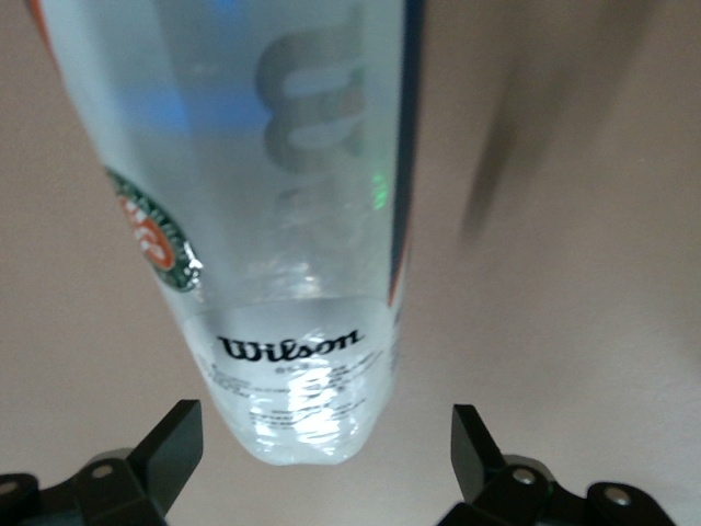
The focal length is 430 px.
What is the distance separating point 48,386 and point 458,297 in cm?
23.4

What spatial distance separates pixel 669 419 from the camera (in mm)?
303

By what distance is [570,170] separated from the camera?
15.7 cm

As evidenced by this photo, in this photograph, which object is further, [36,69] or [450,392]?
[450,392]

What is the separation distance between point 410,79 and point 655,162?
10.0cm

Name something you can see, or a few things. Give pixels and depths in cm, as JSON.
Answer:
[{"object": "can", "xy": [297, 219], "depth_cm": 7.9}]

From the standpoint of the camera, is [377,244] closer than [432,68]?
Yes

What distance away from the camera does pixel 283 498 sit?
38.1 centimetres

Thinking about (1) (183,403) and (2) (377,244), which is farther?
(1) (183,403)

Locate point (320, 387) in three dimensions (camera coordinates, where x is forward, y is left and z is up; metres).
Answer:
(0.119, 0.009, -0.034)

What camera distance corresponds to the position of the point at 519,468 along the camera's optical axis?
0.351ft

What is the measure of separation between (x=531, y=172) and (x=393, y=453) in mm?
246

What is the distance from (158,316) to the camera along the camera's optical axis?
20.4 cm

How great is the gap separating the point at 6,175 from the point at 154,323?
0.09 metres

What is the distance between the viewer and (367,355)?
120 mm

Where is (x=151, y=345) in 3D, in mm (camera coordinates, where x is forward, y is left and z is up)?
(219, 105, -41)

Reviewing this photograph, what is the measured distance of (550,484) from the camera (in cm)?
10.2

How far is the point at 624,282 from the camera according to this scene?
0.20m
